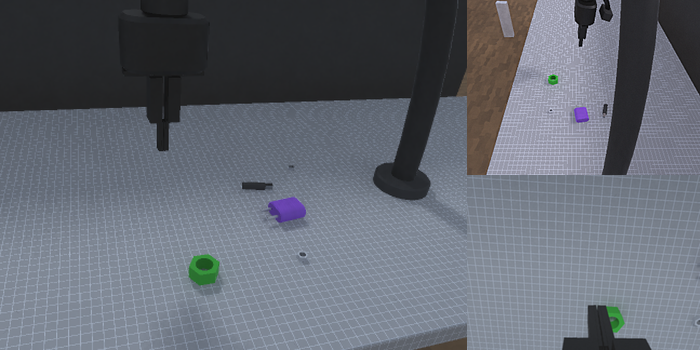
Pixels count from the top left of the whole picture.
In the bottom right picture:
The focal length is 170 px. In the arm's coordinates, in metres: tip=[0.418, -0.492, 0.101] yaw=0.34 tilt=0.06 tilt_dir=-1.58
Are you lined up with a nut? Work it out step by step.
Nut: at (616, 322)
Going straight down, the gripper lands at: (591, 258)
Gap right in the image ≈ 0.040 m
Gap up in the image ≈ -0.096 m
Image right, in the arm's axes = (cos(yaw), sin(yaw)) = (cos(0.34), sin(0.34)) = (0.943, 0.333)
Image up, in the arm's axes = (-sin(yaw), cos(yaw)) = (-0.333, 0.943)
Move = gap right × image right + gap up × image up = 0.040 × (0.943, 0.333) + (-0.096) × (-0.333, 0.943) = (0.070, -0.077) m
Goal = tip + move = (0.418, -0.492) + (0.070, -0.077) = (0.488, -0.569) m
Distance to move = √(0.070² + (-0.077)²) = 0.104 m
Lined up (within 0.02 m)? 0.104 ≥ 0.02, so no
